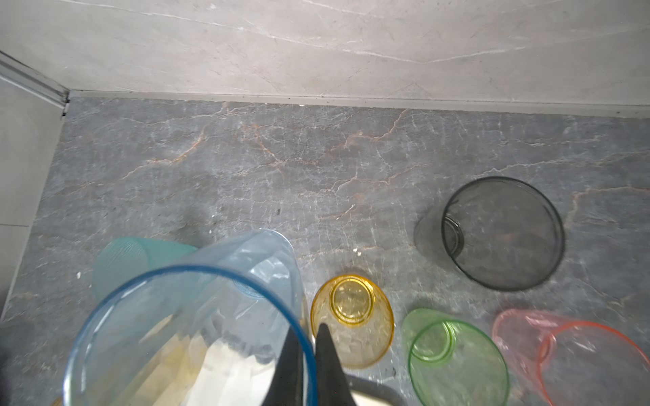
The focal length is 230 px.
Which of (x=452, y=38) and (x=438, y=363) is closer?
(x=452, y=38)

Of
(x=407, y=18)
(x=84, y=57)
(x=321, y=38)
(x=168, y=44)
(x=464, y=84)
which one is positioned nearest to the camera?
(x=407, y=18)

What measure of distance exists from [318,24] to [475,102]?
244 mm

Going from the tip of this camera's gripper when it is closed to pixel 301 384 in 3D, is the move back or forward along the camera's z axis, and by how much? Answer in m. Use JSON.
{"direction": "back", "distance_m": 0.030}

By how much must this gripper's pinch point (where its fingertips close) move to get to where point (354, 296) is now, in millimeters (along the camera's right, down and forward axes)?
(57, 68, 219)

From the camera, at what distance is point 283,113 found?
0.382m

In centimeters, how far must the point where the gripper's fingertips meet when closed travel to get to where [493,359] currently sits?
20.9

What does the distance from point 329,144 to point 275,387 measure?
1.066 feet

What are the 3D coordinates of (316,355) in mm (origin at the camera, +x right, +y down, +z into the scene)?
(1, 46, 75)

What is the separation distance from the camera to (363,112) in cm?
35.6

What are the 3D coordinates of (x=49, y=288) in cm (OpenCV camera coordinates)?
(-48.4, 14.5, 41.8)

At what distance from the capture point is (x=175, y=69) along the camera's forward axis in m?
0.383

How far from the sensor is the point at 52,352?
39.5cm

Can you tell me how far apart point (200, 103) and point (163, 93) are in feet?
0.281

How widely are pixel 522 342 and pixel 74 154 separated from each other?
754 mm

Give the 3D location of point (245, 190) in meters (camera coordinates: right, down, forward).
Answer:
(-0.111, -0.021, 0.372)

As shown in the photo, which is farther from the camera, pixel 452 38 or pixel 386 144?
pixel 386 144

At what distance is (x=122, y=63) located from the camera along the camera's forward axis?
0.392 meters

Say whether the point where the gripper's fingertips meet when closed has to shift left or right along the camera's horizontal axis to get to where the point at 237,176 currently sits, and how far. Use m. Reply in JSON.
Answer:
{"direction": "left", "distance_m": 0.125}

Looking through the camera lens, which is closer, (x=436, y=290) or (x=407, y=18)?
(x=407, y=18)

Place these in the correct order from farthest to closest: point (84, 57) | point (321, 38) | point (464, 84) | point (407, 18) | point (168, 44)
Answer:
point (84, 57), point (168, 44), point (464, 84), point (321, 38), point (407, 18)

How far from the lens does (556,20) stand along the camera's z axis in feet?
0.731

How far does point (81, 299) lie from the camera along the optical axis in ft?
1.318

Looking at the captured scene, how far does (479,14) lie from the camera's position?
22.7 cm

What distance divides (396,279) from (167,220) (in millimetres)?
379

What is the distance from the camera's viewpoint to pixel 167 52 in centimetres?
34.8

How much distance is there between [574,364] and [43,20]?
81.4 centimetres
